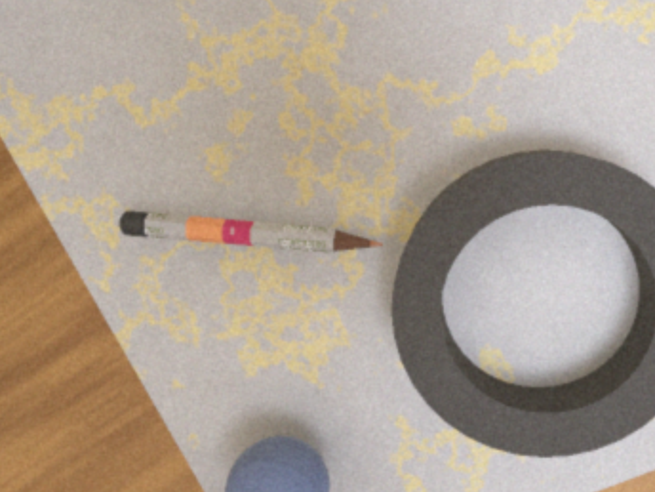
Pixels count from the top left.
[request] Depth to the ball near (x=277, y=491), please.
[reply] Around 23.5 cm
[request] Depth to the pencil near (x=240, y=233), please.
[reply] Around 24.9 cm
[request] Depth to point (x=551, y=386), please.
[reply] Around 24.5 cm
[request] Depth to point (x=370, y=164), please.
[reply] Around 24.4 cm
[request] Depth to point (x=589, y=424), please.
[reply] Around 22.1 cm
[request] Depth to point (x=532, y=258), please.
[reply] Around 23.8 cm
